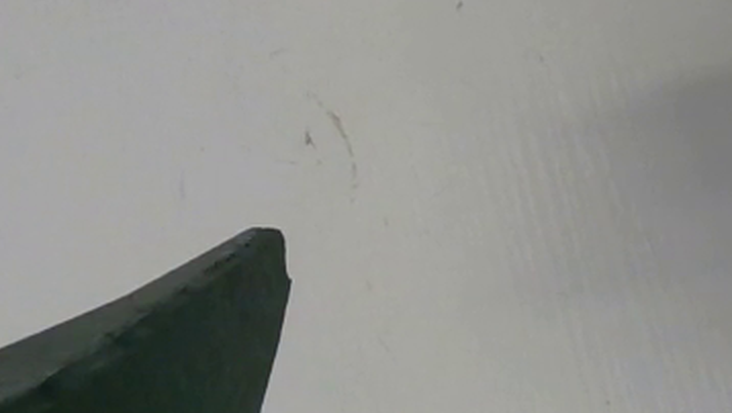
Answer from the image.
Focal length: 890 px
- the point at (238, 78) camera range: 37 centimetres
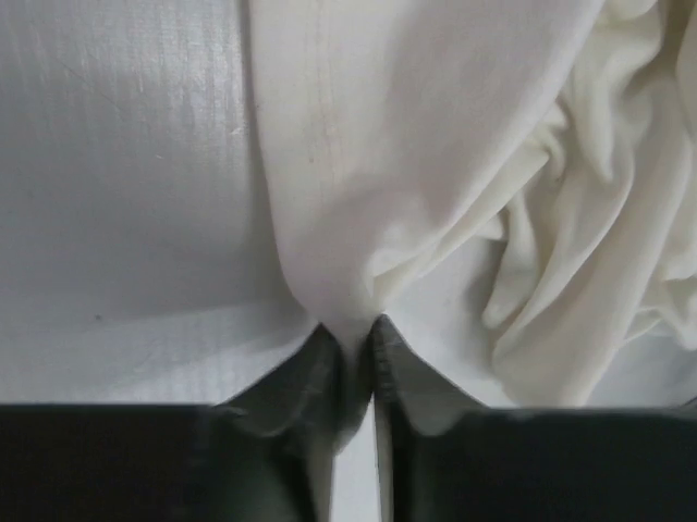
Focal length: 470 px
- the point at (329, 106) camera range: 12 centimetres
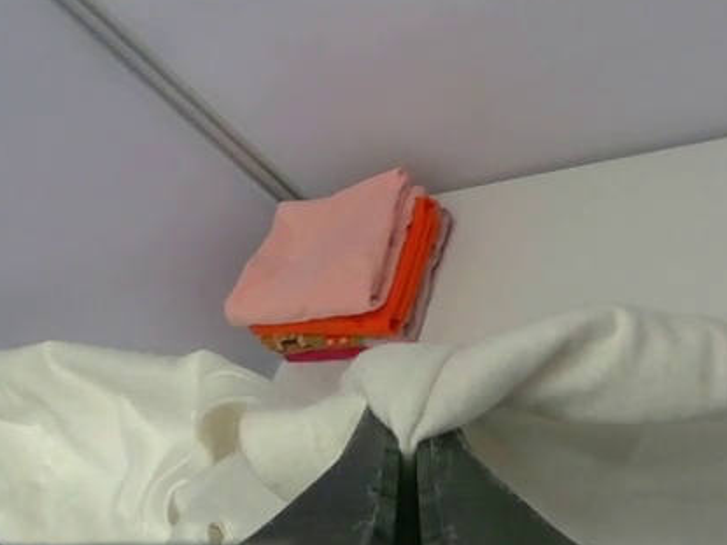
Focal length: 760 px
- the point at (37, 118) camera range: 90 centimetres
